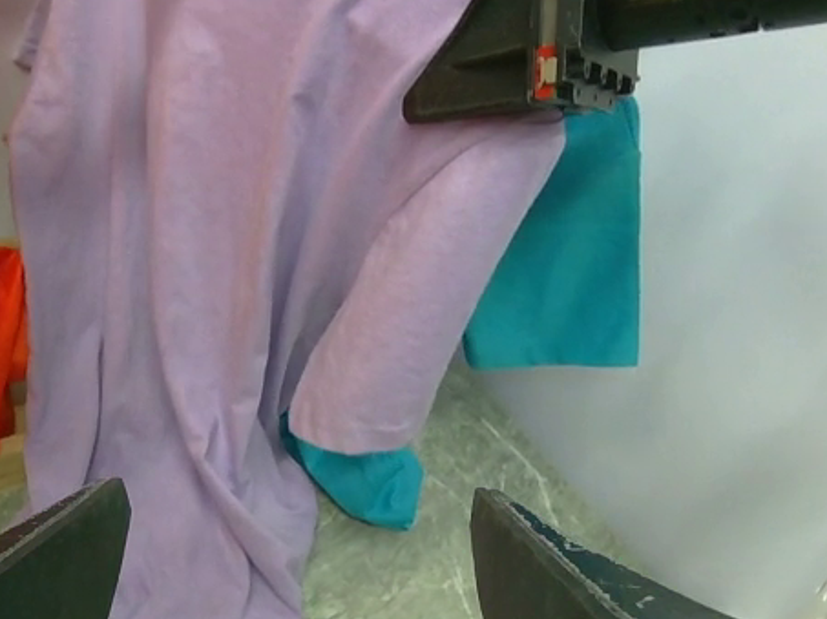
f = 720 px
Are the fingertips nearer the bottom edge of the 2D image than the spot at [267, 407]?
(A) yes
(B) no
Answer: A
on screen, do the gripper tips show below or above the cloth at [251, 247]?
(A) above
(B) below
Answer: B
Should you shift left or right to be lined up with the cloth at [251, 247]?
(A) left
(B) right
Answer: A
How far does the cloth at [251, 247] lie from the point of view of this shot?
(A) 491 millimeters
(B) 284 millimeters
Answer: A
